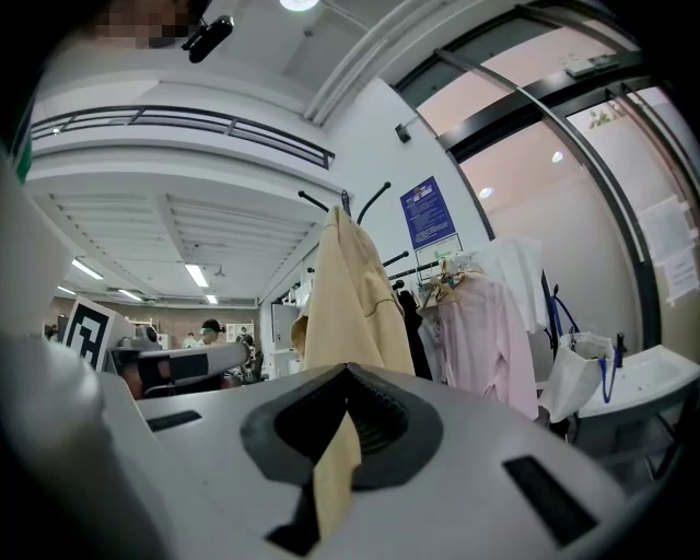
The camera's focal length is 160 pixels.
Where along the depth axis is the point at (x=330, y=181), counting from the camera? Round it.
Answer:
1.5 meters
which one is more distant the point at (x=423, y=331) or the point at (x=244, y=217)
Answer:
The point at (x=244, y=217)
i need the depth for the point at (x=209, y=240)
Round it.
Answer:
1.9 meters
